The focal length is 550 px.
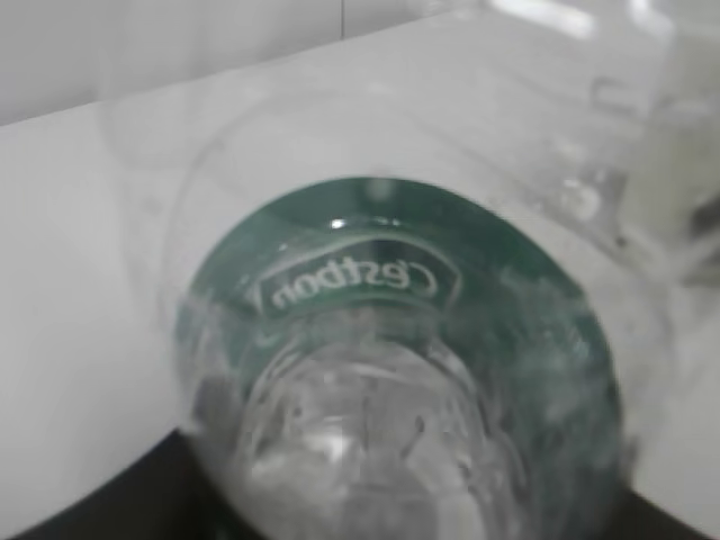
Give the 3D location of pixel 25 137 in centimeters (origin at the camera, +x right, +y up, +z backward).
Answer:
(-16.3, 5.6, -26.8)

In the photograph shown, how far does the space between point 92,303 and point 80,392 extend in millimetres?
38

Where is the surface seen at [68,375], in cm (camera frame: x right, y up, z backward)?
(-8.7, -3.6, -16.5)

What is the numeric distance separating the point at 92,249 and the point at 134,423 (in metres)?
0.084

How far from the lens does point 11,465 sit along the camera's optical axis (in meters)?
0.141

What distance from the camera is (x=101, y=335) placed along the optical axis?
0.179m

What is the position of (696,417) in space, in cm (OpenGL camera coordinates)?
(11.4, -5.6, -19.1)

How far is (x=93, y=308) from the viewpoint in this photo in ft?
0.615

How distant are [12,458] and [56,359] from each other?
3.4cm

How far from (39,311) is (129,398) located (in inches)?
1.96

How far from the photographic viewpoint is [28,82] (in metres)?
0.325

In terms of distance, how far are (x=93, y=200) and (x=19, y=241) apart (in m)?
0.035

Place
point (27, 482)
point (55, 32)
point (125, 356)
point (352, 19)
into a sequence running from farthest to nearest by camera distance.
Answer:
point (352, 19) → point (55, 32) → point (125, 356) → point (27, 482)

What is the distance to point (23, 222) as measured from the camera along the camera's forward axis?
0.217m

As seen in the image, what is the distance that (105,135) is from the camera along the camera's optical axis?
29.3cm

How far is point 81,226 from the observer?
0.221 meters

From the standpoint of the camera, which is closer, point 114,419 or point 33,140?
point 114,419

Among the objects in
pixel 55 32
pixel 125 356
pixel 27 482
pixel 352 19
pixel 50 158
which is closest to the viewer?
pixel 27 482

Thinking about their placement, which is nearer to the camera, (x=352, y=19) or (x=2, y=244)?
(x=2, y=244)

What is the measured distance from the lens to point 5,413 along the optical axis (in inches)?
6.00

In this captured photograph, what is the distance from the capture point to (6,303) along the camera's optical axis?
0.602 feet

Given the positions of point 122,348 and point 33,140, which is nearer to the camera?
point 122,348
